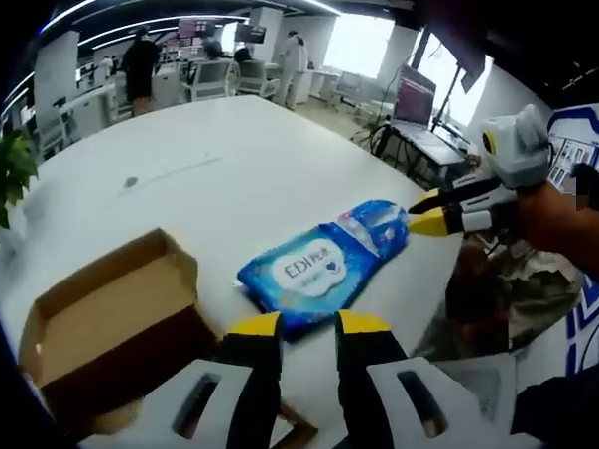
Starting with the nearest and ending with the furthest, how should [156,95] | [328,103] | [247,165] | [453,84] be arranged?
[247,165] < [453,84] < [156,95] < [328,103]

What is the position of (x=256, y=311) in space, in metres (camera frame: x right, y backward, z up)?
(-0.057, -0.252, -0.113)

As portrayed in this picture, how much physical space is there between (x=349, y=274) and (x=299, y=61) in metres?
3.600

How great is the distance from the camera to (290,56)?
2589 millimetres

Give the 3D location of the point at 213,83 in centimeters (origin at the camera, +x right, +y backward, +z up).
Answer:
(-103.3, -189.7, 163.6)

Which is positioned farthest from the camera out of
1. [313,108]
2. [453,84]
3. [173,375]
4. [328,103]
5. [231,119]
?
[328,103]

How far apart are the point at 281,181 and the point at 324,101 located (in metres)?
4.578

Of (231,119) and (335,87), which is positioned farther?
(335,87)

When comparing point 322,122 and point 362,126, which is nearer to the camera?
point 362,126

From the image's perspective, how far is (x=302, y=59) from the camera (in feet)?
8.714

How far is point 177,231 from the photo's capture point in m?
0.310

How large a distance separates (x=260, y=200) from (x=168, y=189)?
204 millimetres

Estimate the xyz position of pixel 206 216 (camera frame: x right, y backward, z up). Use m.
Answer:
(-0.165, -0.345, 0.013)

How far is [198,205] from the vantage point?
1.181ft

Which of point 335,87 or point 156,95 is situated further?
point 335,87

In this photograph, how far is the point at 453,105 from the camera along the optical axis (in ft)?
9.050

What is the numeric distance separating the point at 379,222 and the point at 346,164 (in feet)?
0.959

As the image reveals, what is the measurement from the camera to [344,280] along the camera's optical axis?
0.269 metres

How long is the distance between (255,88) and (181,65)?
1471mm

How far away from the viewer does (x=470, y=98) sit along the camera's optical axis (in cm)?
242.3

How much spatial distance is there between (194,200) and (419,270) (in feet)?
1.473

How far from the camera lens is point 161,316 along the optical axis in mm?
142

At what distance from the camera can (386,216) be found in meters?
0.347
